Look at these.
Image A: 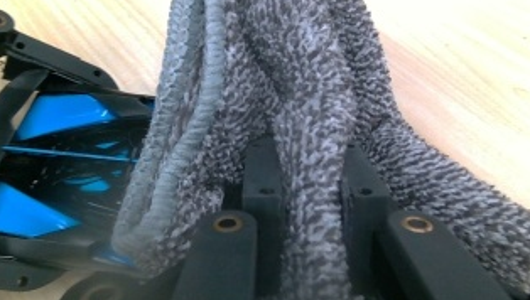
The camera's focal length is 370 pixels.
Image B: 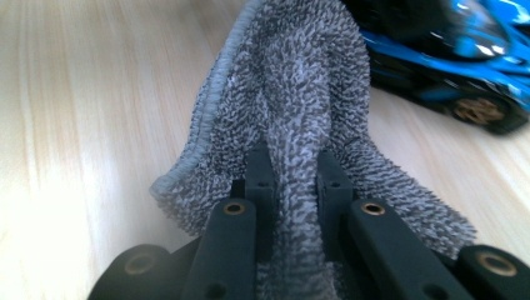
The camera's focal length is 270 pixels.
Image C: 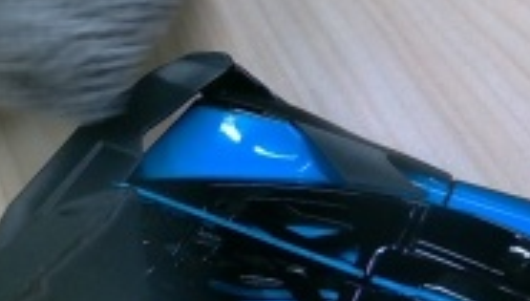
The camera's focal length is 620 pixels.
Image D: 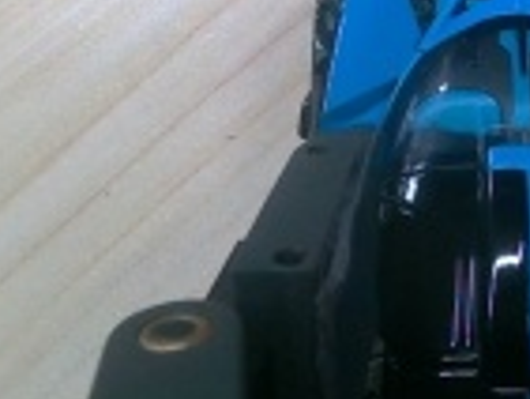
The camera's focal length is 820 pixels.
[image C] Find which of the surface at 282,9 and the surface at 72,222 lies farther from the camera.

the surface at 282,9

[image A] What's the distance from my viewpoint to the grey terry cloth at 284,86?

9.2 centimeters

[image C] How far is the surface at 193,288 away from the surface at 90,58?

4.2 centimeters

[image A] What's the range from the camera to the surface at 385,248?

6.8 centimeters

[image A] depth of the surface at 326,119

8.6 centimeters

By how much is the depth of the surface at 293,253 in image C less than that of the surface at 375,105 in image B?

4.8 centimeters

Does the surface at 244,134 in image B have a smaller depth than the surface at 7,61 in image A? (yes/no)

yes

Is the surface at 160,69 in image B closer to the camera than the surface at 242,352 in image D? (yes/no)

no

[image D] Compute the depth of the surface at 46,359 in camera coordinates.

14.2 centimeters

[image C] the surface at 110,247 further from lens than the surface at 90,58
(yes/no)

no

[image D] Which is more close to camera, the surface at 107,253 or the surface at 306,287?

the surface at 306,287

